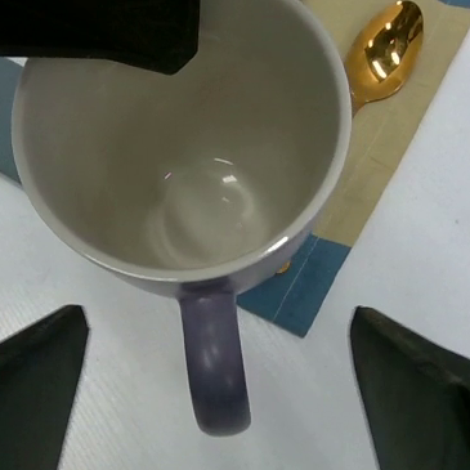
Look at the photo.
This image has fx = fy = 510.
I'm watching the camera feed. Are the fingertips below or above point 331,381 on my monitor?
Above.
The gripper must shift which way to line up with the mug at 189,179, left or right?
Left.
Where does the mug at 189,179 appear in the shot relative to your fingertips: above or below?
Above.
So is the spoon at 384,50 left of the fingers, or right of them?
Right.
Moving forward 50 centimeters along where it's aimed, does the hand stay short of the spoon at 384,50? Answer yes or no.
No.
